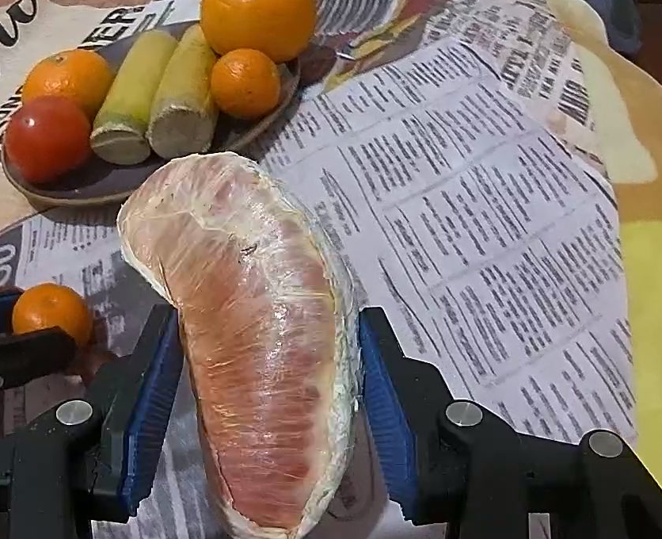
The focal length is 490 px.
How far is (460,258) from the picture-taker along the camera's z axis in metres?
0.195

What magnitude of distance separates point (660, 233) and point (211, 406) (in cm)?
20.3

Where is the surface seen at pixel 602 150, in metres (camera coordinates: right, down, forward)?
(0.139, -0.054, 0.215)

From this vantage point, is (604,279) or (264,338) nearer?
(264,338)

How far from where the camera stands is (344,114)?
24.5 cm

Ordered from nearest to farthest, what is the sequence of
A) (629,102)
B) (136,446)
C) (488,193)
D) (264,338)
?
(136,446) < (264,338) < (488,193) < (629,102)

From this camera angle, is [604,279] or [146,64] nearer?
[604,279]

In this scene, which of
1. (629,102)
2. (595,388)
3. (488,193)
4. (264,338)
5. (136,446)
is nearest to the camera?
(136,446)

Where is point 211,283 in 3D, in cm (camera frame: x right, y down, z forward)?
(-2.8, 0.3, 11.2)

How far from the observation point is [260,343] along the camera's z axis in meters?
0.106

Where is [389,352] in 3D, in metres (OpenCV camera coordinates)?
(0.012, 0.017, 0.102)

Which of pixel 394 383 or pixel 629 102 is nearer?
pixel 394 383

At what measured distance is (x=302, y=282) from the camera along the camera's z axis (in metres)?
0.108

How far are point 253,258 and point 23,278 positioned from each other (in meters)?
0.171

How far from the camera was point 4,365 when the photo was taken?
0.138 metres

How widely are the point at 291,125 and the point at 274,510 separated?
197 mm

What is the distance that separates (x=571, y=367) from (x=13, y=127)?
0.278 metres

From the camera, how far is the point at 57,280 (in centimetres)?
21.0

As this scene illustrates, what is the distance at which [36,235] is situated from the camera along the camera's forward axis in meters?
0.232

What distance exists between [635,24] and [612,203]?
1216 mm

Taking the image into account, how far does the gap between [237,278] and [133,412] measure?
1.65 inches

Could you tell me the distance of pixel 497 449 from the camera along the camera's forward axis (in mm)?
74

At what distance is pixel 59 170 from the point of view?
0.725ft
